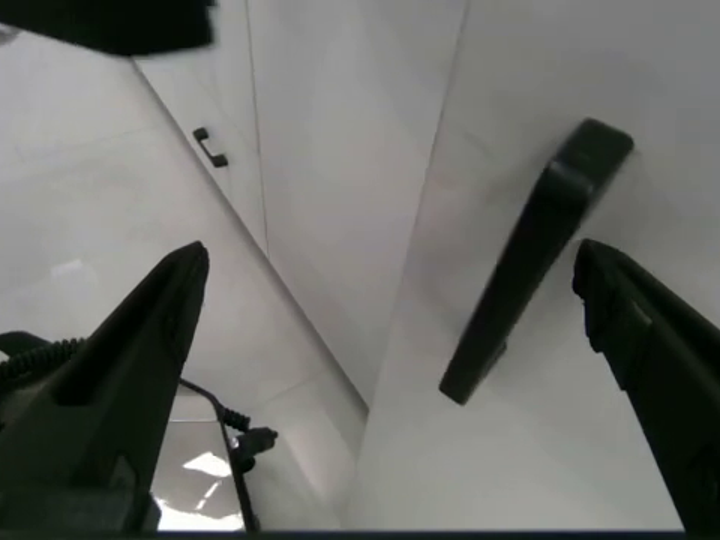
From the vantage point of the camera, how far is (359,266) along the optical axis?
1.701 ft

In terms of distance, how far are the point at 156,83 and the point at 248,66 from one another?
23.60 inches

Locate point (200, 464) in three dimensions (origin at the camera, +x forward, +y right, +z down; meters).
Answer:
(0.471, -0.153, 0.187)

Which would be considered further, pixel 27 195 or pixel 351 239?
pixel 27 195

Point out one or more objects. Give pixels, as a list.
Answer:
- handle (536, 257)

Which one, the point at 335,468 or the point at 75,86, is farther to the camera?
the point at 75,86

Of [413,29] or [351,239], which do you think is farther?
[351,239]

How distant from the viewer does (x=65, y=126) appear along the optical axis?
1.16 meters

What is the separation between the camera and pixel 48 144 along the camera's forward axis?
1124 mm

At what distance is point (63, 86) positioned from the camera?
4.122 ft

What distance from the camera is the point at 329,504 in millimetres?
679

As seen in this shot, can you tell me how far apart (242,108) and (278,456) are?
0.50 metres

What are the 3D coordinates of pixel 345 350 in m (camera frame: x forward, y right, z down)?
(0.683, -0.020, 0.112)

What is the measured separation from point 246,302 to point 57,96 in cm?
82.5

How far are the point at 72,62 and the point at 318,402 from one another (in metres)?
1.19

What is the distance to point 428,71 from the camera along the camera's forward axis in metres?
0.30

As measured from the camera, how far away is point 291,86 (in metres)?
0.49

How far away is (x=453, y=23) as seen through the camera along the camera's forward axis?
0.879 feet
